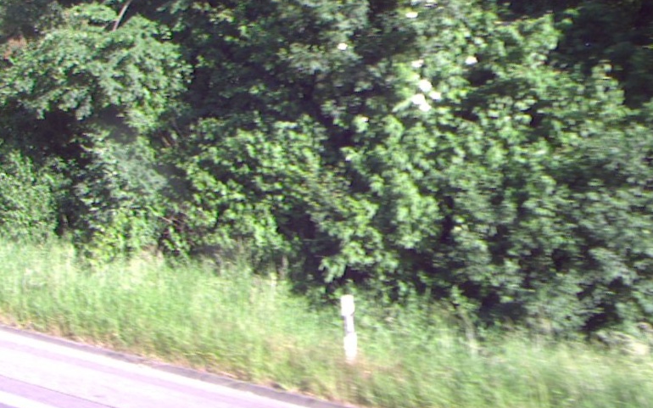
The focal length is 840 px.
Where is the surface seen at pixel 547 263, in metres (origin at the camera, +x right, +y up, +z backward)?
(3.08, -0.81, -11.69)

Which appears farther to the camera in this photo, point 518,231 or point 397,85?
point 397,85

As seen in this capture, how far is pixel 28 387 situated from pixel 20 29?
39.7 ft

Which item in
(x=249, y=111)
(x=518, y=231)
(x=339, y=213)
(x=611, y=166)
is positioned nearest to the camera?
(x=611, y=166)

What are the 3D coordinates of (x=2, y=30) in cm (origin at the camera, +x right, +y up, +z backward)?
(-678, 346, -1775)

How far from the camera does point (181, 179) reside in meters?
15.3

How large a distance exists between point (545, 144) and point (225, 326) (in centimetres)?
493

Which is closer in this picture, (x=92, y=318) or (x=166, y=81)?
(x=92, y=318)

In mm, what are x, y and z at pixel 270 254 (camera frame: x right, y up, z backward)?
(-948, -818, -14034)

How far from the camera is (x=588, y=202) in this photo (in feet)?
36.1

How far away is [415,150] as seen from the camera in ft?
42.1

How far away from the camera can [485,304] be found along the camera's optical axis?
12885 millimetres

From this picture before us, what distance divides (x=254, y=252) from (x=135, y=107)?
13.3 feet

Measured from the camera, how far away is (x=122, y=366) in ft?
32.9

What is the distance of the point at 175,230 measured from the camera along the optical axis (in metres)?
17.1

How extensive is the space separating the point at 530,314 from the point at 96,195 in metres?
8.78

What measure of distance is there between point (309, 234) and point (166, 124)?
375 cm

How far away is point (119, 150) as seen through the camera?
51.7 ft

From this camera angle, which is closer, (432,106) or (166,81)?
(432,106)

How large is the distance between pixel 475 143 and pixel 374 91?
221cm

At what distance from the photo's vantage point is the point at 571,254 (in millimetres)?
11322

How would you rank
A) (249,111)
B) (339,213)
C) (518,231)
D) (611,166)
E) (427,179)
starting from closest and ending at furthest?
(611,166) → (518,231) → (427,179) → (339,213) → (249,111)

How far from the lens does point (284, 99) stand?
1430cm
